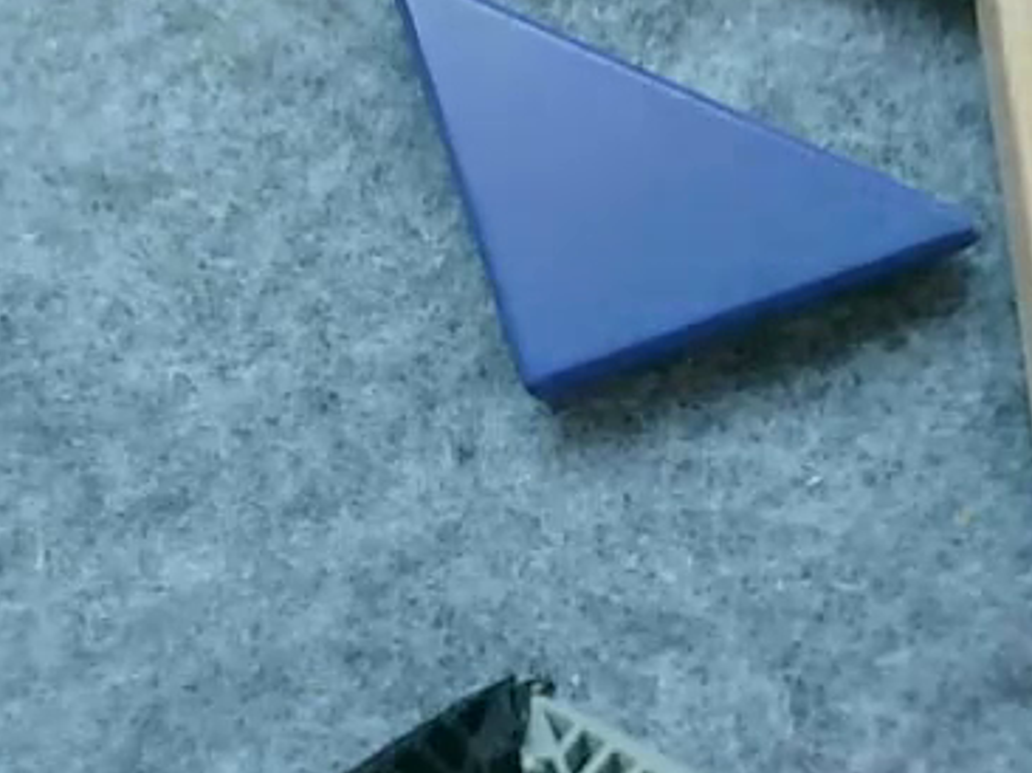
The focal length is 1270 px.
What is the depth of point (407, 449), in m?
0.14
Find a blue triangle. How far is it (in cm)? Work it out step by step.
Position in the image: (644, 204)
Edge pixels: (553, 396), (687, 91)
Size in the image = sqrt((687 - 553)**2 + (396 - 91)**2) = 333 px
Real size ~ 3.2 cm
Distance from the camera = focal length * real size / size in the image = 1270 * 3.2 / 333 = 12.2 cm
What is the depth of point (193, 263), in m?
0.14
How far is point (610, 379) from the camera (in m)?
0.13
